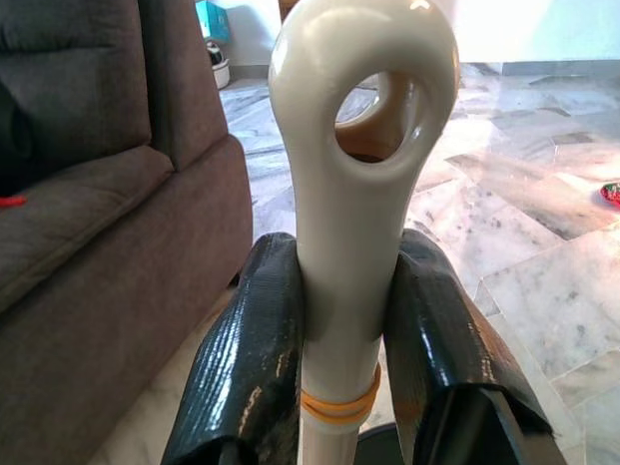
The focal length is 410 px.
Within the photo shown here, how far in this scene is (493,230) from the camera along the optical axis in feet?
4.140

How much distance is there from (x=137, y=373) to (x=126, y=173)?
39.4cm

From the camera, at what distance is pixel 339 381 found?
9.8cm

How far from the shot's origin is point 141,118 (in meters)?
0.800

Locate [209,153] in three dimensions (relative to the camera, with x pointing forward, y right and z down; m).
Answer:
(0.893, -0.220, -0.174)

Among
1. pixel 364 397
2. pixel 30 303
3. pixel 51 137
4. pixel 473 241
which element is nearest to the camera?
pixel 364 397

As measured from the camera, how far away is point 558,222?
125.2cm

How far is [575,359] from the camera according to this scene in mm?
881

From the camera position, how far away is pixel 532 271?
110.3 cm

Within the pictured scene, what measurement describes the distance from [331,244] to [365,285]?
1.2 centimetres

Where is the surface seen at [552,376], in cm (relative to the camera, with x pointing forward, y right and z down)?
(85.6, 51.4, 30.5)

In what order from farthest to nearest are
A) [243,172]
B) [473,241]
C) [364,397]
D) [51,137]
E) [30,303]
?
1. [473,241]
2. [243,172]
3. [51,137]
4. [30,303]
5. [364,397]

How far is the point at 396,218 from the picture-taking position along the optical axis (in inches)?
2.85

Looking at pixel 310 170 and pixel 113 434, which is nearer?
pixel 310 170

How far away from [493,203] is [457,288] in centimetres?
143.5

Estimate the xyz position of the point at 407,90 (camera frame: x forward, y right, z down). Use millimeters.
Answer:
(63, 15, -22)

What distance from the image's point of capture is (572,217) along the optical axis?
1265 mm

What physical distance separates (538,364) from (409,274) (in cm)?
97.7

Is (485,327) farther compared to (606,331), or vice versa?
(606,331)

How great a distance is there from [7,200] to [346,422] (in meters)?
0.764

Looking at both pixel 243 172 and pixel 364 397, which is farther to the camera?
pixel 243 172

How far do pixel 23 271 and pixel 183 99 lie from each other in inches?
17.59

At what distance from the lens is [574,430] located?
769 mm
